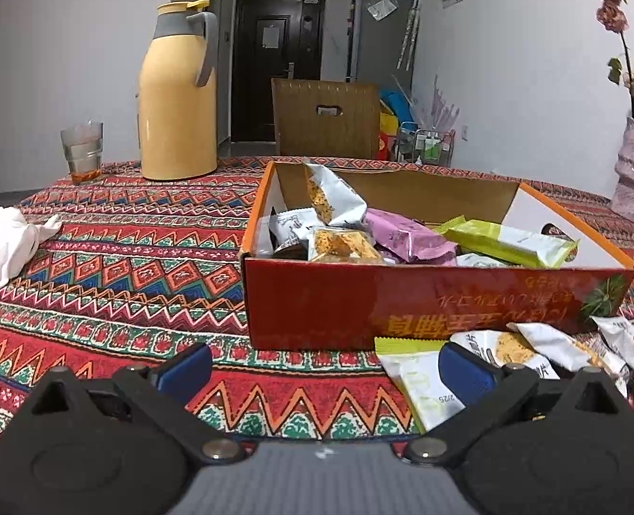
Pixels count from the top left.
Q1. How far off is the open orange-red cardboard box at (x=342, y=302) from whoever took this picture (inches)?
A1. I'd estimate 8.2 in.

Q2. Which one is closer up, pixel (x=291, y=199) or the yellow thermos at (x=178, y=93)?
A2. pixel (x=291, y=199)

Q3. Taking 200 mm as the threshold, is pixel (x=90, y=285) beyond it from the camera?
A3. Yes

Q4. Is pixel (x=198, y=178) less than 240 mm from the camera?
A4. No

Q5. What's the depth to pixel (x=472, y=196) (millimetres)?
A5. Looks like 418 mm.

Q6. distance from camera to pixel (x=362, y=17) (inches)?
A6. I'd say 99.0 in.

